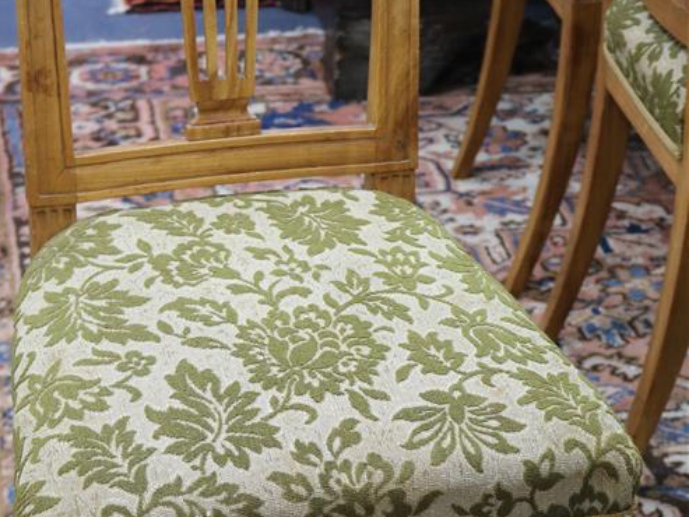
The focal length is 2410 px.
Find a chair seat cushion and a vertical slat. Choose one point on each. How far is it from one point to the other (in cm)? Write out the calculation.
Chair seat cushion: pixel (285, 398), depth ≈ 187.7 cm
Vertical slat: pixel (37, 2), depth ≈ 205.3 cm
Difference across the image ≈ 39.6 cm
Depth difference = 205.3 - 187.7 = 17.6 cm
Straight-line distance = √(difference across the image² + depth difference²) = √(39.6² + 17.6²) = 43.3 cm
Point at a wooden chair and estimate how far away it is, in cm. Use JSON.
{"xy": [273, 303], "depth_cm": 198.6}
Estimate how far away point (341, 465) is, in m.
1.840
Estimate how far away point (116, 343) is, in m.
1.933
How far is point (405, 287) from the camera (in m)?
2.016
